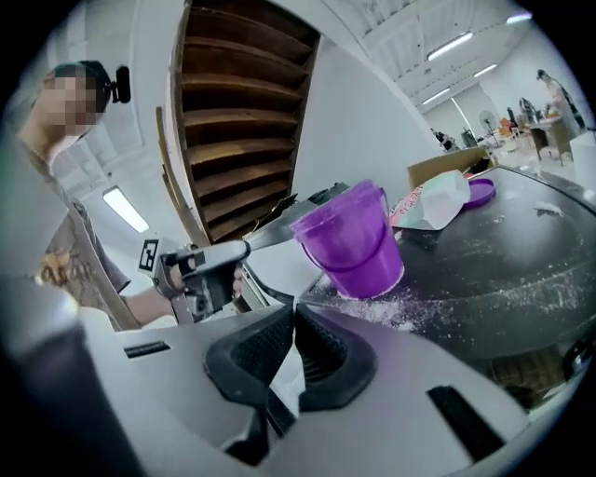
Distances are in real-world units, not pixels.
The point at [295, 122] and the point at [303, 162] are 0.48 m apart.
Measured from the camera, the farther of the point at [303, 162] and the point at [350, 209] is the point at [303, 162].
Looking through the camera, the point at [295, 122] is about 1.30 m away.
